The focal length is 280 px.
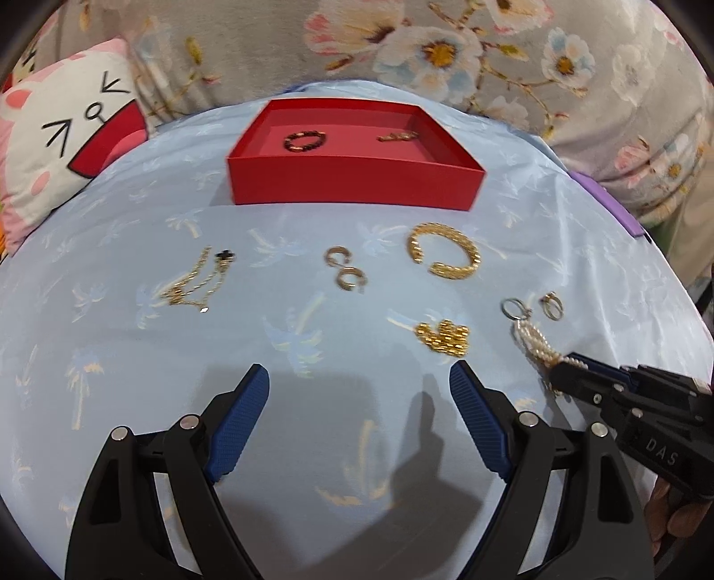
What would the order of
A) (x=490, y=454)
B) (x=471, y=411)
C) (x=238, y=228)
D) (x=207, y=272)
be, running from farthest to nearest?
(x=238, y=228)
(x=207, y=272)
(x=471, y=411)
(x=490, y=454)

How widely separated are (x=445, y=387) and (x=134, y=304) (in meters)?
0.207

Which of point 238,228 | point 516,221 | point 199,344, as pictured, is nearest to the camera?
point 199,344

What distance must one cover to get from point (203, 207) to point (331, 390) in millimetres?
209

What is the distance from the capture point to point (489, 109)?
477 mm

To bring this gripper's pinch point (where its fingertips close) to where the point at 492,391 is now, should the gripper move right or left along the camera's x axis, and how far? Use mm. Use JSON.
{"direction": "right", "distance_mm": 49}

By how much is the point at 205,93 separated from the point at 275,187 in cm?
42.4

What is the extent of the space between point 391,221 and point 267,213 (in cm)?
10.8

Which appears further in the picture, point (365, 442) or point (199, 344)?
point (199, 344)

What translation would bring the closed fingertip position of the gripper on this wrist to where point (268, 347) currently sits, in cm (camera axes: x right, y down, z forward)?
(-4.8, -0.3, 1.0)

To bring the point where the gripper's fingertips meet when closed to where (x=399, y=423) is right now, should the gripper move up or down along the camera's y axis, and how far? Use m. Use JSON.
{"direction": "down", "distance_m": 0.030}

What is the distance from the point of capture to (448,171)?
225 millimetres

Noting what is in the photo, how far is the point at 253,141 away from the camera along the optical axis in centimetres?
27.3

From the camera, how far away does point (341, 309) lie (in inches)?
6.45

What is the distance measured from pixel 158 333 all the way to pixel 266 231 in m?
0.114

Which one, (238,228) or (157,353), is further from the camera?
(238,228)

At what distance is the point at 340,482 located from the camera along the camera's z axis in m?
0.099

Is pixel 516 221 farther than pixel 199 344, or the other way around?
pixel 516 221

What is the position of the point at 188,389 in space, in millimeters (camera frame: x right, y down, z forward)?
(-88, 52, 117)

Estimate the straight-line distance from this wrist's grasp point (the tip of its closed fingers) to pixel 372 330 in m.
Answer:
0.029

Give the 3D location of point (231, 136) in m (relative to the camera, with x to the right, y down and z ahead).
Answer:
(-0.196, -0.239, 0.348)

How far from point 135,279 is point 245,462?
0.157 metres

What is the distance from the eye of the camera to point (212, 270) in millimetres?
174

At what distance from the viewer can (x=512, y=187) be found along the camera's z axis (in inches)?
13.36

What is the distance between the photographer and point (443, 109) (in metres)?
0.434

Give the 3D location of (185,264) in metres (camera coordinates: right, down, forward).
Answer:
(-0.127, -0.018, 0.174)

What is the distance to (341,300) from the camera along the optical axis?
0.168 metres
